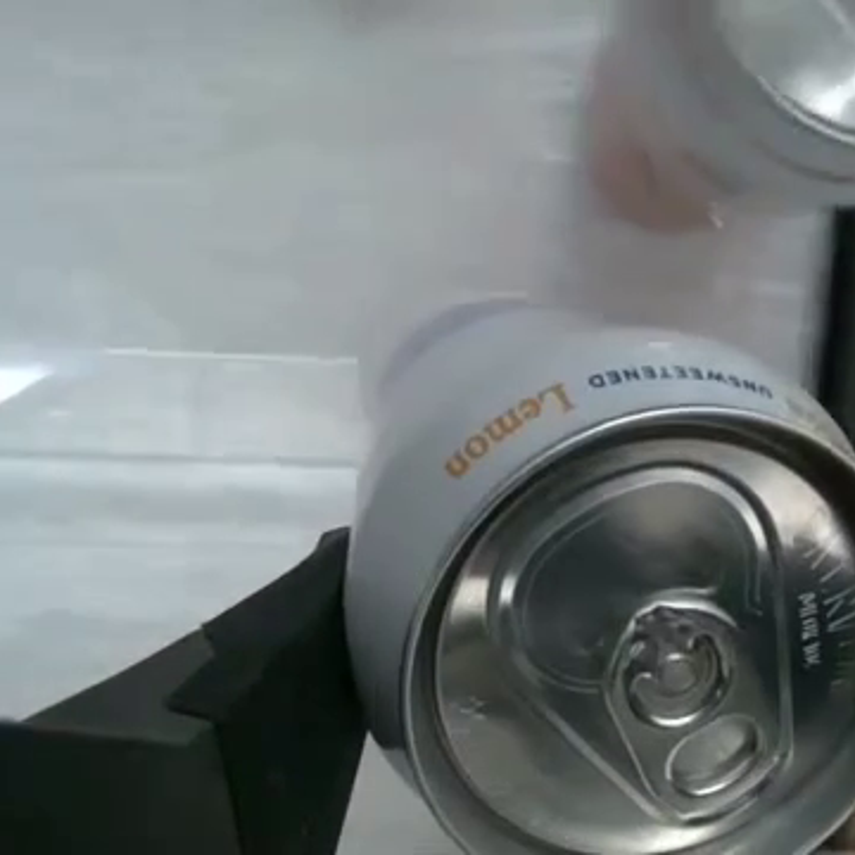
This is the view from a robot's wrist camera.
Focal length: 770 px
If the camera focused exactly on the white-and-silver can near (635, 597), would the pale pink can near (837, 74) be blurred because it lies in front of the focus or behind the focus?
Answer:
Behind the focus
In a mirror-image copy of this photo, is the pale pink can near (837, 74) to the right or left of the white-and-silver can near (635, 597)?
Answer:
Left
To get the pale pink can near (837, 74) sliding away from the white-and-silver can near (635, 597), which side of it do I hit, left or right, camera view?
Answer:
Left
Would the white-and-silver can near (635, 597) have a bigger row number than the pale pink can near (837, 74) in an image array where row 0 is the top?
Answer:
Yes
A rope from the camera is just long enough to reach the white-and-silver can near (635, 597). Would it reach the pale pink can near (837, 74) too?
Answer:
No
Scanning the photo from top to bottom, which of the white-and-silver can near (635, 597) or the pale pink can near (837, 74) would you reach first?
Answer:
The pale pink can
